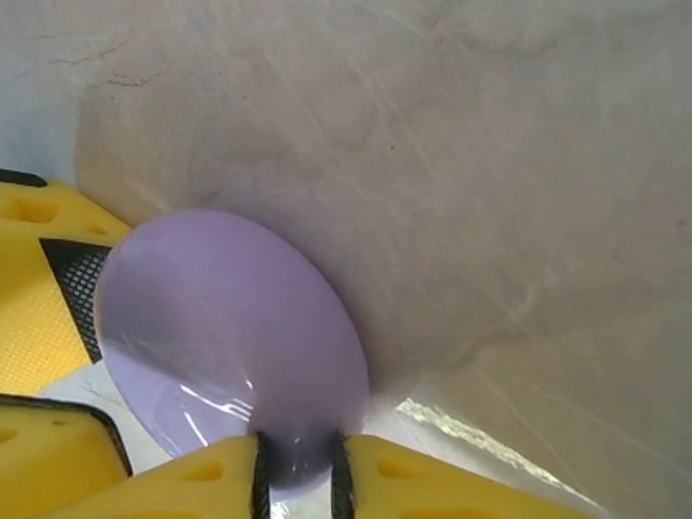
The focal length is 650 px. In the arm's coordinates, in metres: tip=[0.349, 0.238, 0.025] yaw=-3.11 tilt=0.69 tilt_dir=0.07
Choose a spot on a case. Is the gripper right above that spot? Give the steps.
Case: at (231, 343)
Where the gripper would land: (302, 468)
Error right in the picture ≈ -0.010 m
Error up in the picture ≈ 0.018 m
Picture right, in the arm's axes = (cos(yaw), sin(yaw)) = (cos(-3.11), sin(-3.11)) = (-1.000, -0.032)
Picture up, in the arm's axes = (-sin(yaw), cos(yaw)) = (0.032, -1.000)
Move = error right * picture right + error up * picture up = -0.010 * (-1.000, -0.032) + 0.018 * (0.032, -1.000) = (0.011, -0.018) m
Goal = tip + move = (0.349, 0.238) + (0.011, -0.018) = (0.360, 0.220) m
Distance to move = sqrt(0.011^2 + (-0.018)^2) = 0.021 m
Lined up (within 0.02 m)? 0.021 >= 0.02, so no
